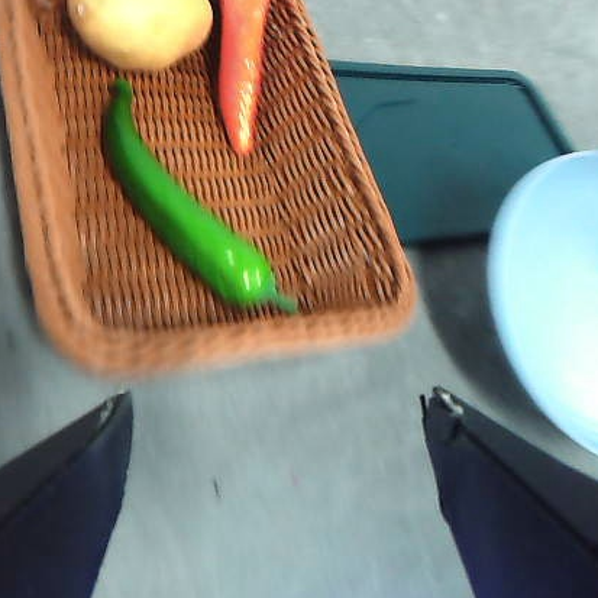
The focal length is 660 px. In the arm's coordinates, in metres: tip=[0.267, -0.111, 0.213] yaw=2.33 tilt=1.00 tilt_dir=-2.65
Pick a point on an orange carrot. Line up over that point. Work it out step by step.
Orange carrot: pixel (246, 32)
Where the gripper would land: (107, 579)
Gap right in the picture ≈ 0.030 m
Gap up in the picture ≈ 0.303 m
Picture right, in the arm's axes = (cos(yaw), sin(yaw)) = (cos(2.33), sin(2.33)) = (-0.688, 0.725)
Picture up, in the arm's axes = (-sin(yaw), cos(yaw)) = (-0.725, -0.688)
Move = gap right × picture right + gap up × picture up = 0.030 × (-0.688, 0.725) + 0.303 × (-0.725, -0.688) = (-0.240, -0.187) m
Target = tip + move = (0.267, -0.111) + (-0.240, -0.187) = (0.027, -0.298) m
Length of the move = √((-0.240)² + (-0.187)²) = 0.304 m
Already lined up (within 0.02 m)? 0.304 ≥ 0.02, so no
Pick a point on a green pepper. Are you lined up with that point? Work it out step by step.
Green pepper: pixel (186, 206)
Where the gripper would land: (107, 579)
Gap right in the picture ≈ 0.008 m
Gap up in the picture ≈ 0.177 m
Picture right, in the arm's axes = (cos(yaw), sin(yaw)) = (cos(2.33), sin(2.33)) = (-0.688, 0.725)
Picture up, in the arm's axes = (-sin(yaw), cos(yaw)) = (-0.725, -0.688)
Move = gap right × picture right + gap up × picture up = 0.008 × (-0.688, 0.725) + 0.177 × (-0.725, -0.688) = (-0.134, -0.116) m
Target = tip + move = (0.267, -0.111) + (-0.134, -0.116) = (0.133, -0.227) m
Length of the move = √((-0.134)² + (-0.116)²) = 0.177 m
Lined up (within 0.02 m)? 0.177 ≥ 0.02, so no
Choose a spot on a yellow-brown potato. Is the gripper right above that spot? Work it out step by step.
Yellow-brown potato: pixel (141, 10)
Where the gripper would land: (107, 579)
Gap right in the picture ≈ -0.035 m (measured in the arm's xy plane; from this camera angle, the point appears right of the landing spot)
Gap up in the picture ≈ 0.278 m
Picture right, in the arm's axes = (cos(yaw), sin(yaw)) = (cos(2.33), sin(2.33)) = (-0.688, 0.725)
Picture up, in the arm's axes = (-sin(yaw), cos(yaw)) = (-0.725, -0.688)
Move = gap right × picture right + gap up × picture up = -0.035 × (-0.688, 0.725) + 0.278 × (-0.725, -0.688) = (-0.177, -0.217) m
Target = tip + move = (0.267, -0.111) + (-0.177, -0.217) = (0.090, -0.328) m
Length of the move = √((-0.177)² + (-0.217)²) = 0.280 m
Lined up (within 0.02 m)? 0.280 ≥ 0.02, so no
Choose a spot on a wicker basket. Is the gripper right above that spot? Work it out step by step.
Wicker basket: pixel (26, 146)
Where the gripper would land: (107, 579)
Gap right in the picture ≈ -0.074 m
Gap up in the picture ≈ 0.173 m
Picture right, in the arm's axes = (cos(yaw), sin(yaw)) = (cos(2.33), sin(2.33)) = (-0.688, 0.725)
Picture up, in the arm's axes = (-sin(yaw), cos(yaw)) = (-0.725, -0.688)
Move = gap right × picture right + gap up × picture up = -0.074 × (-0.688, 0.725) + 0.173 × (-0.725, -0.688) = (-0.075, -0.173) m
Target = tip + move = (0.267, -0.111) + (-0.075, -0.173) = (0.192, -0.284) m
Length of the move = √((-0.075)² + (-0.173)²) = 0.189 m
Lined up (within 0.02 m)? 0.189 ≥ 0.02, so no
